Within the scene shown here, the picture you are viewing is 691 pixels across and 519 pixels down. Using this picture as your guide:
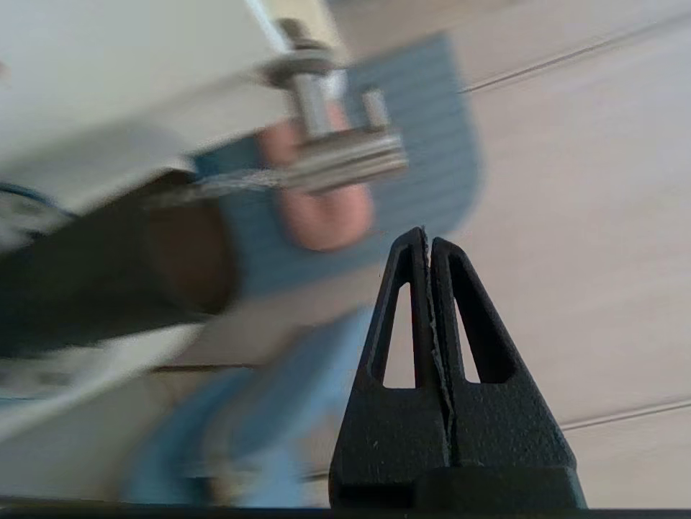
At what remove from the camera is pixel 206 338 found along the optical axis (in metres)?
1.400

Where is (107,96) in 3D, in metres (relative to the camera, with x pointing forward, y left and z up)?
(0.225, 0.109, 0.075)

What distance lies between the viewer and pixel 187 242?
0.271 meters

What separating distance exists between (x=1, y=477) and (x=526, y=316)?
1.218m

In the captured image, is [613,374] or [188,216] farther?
[613,374]

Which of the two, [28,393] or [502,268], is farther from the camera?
[502,268]

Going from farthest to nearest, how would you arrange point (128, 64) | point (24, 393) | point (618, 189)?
point (618, 189)
point (24, 393)
point (128, 64)

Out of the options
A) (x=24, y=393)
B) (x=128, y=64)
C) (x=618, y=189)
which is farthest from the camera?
(x=618, y=189)

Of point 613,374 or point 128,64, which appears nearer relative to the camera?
point 128,64

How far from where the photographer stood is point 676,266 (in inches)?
42.30

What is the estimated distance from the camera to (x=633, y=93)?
3.439ft

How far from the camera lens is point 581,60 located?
3.500 ft

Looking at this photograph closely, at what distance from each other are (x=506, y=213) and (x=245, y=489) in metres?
0.850

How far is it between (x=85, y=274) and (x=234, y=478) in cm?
67.3

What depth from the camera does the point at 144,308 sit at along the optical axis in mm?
239

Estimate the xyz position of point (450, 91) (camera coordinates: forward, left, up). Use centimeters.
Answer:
(112.1, -25.7, 40.7)

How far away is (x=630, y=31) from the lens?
3.385 ft

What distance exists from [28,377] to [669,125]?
1267 millimetres

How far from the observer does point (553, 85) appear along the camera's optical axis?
42.96 inches

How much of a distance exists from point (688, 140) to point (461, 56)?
1.869 feet

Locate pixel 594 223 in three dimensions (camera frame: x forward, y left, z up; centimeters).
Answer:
(111.0, -61.5, 9.0)

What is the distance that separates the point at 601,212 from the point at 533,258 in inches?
7.74

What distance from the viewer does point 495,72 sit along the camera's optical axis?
1.121m
